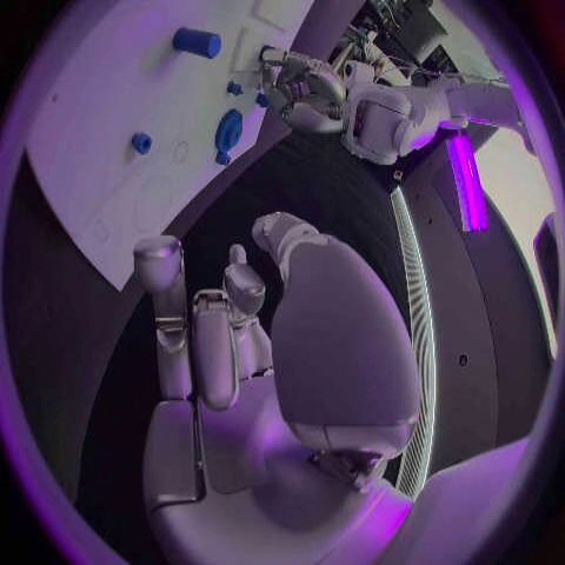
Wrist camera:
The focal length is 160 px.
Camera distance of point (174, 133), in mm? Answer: 125
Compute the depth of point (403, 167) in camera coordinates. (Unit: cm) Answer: 173.2
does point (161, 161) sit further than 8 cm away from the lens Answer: Yes
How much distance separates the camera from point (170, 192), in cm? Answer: 17.6
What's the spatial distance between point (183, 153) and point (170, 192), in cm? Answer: 4.7
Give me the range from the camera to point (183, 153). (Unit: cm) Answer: 15.7
